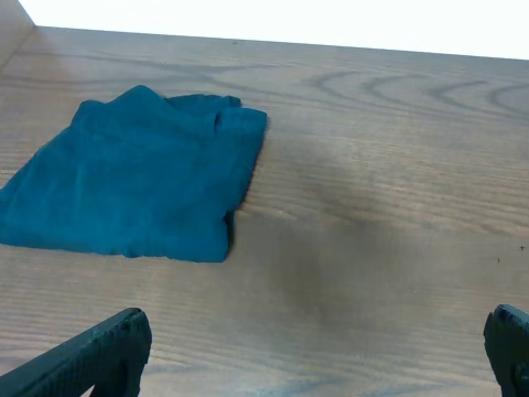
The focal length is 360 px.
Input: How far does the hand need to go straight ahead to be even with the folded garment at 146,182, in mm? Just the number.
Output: 324
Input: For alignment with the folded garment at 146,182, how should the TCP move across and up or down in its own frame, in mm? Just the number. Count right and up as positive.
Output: [-209, -99]
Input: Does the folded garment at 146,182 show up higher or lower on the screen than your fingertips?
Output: higher
